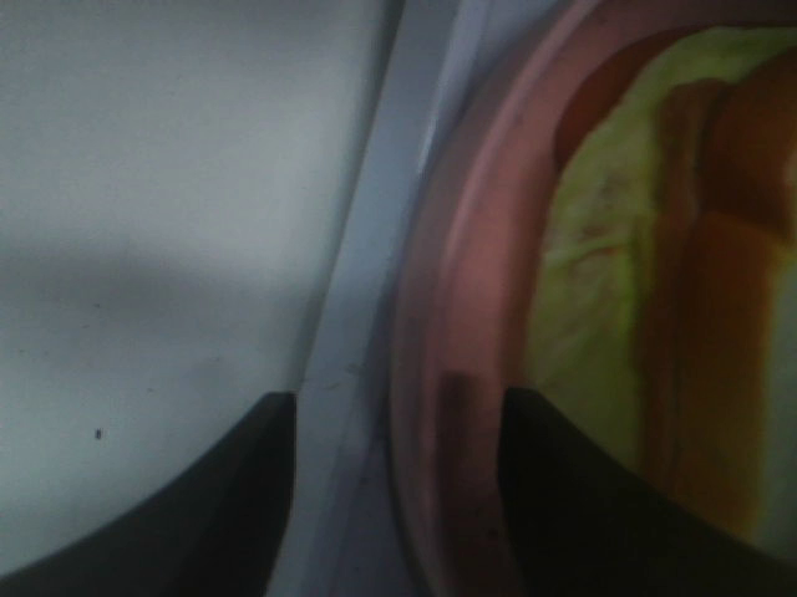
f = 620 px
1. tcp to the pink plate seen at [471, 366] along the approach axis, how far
2.4 cm.
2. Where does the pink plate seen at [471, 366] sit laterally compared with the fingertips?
Right: 1.7 cm.
